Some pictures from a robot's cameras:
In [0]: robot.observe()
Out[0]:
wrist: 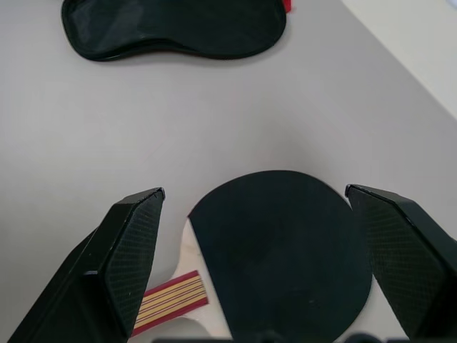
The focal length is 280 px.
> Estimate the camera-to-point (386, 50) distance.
around 38 cm
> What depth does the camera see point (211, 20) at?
around 34 cm
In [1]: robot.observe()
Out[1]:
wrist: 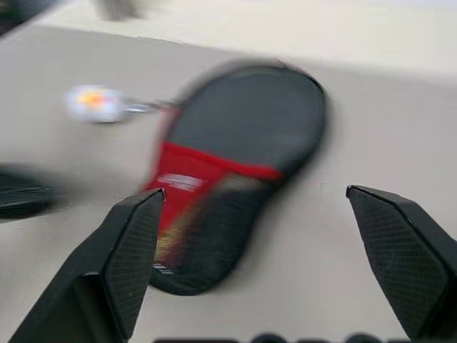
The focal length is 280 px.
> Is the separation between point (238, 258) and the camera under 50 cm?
yes
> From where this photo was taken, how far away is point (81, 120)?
around 37 cm
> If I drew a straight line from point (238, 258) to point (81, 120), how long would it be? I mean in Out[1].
around 28 cm
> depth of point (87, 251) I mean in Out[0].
around 6 cm
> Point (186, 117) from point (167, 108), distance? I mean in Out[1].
around 4 cm
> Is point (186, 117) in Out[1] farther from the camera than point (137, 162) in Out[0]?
yes
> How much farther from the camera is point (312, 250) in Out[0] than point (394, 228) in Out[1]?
16 cm
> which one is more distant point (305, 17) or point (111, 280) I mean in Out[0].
point (305, 17)
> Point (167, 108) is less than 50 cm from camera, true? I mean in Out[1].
yes
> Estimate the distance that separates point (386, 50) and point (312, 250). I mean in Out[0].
around 31 cm
